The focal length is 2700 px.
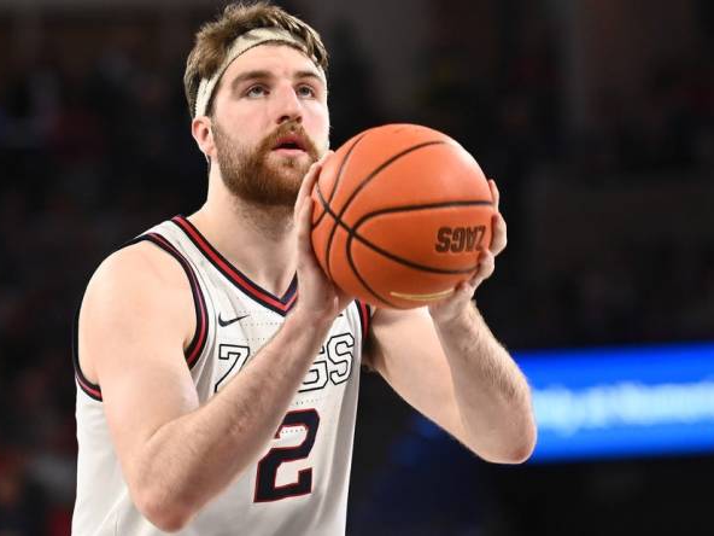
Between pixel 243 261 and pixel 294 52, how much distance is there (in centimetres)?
60

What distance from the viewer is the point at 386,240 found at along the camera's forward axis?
19.7 ft

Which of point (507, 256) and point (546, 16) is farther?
point (546, 16)

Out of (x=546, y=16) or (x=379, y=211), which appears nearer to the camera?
(x=379, y=211)

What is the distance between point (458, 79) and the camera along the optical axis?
2843 cm

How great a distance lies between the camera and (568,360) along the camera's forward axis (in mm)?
21390

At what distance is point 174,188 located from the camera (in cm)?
2646

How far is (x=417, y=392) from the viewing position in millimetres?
7729

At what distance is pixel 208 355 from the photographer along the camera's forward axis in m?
6.96

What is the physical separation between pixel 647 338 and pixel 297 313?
50.1 ft

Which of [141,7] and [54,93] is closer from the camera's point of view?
[54,93]

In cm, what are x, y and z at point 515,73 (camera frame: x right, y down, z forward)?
(177, -218, 3012)

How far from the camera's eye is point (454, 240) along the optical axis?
604 cm

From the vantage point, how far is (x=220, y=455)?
5.91m

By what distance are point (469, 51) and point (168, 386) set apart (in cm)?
2635

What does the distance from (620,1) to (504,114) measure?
2.30 metres

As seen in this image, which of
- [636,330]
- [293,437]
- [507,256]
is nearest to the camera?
[293,437]

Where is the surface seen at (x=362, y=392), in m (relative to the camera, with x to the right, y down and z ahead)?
(0.05, 1.10, 23.83)

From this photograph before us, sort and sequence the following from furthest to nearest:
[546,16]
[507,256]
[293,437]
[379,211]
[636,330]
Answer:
[546,16]
[507,256]
[636,330]
[293,437]
[379,211]

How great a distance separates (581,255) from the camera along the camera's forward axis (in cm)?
2526

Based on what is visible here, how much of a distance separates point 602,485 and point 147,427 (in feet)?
58.6

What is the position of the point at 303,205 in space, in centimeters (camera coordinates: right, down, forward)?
(-12, -14, 606)

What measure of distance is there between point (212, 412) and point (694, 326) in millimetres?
16107
